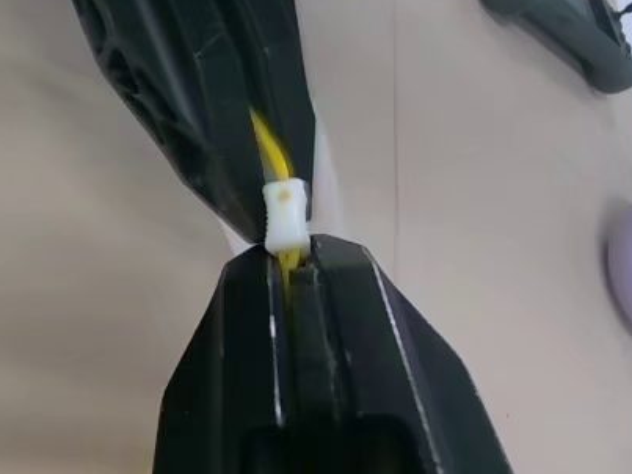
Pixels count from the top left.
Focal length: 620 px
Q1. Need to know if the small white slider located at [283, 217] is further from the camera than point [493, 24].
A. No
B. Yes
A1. A

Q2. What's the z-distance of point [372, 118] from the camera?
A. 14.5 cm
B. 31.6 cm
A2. B

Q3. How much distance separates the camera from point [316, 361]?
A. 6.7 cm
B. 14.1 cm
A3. A

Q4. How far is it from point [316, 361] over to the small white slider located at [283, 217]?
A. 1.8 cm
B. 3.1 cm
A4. B

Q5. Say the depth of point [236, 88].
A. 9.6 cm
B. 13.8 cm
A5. A

